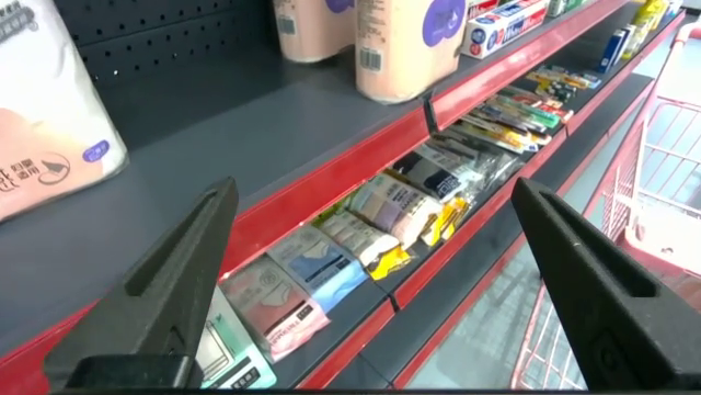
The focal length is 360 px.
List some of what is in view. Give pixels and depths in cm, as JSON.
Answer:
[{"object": "red-edged grey steel shelf", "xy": [219, 143], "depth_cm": 36.0}]

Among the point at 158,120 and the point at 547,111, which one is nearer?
the point at 158,120

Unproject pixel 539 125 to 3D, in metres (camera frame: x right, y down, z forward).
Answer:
(0.585, -0.246, 1.102)

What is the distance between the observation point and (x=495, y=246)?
50.60 inches

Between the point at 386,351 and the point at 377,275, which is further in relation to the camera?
the point at 386,351

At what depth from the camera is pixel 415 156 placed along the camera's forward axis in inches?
33.60

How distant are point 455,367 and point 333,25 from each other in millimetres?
1030

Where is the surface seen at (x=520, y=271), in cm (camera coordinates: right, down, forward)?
(64.4, 24.7, 135.1)

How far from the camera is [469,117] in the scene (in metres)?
1.07

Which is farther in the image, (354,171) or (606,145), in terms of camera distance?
(606,145)

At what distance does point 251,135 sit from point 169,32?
233mm

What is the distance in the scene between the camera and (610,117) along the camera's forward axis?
6.038 ft

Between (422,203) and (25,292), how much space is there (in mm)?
656

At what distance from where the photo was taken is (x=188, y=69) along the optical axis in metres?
0.50

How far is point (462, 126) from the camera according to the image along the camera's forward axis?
106.9 centimetres

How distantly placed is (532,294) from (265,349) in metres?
1.06

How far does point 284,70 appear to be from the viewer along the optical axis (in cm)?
48.8

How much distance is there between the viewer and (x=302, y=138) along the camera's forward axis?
14.12 inches
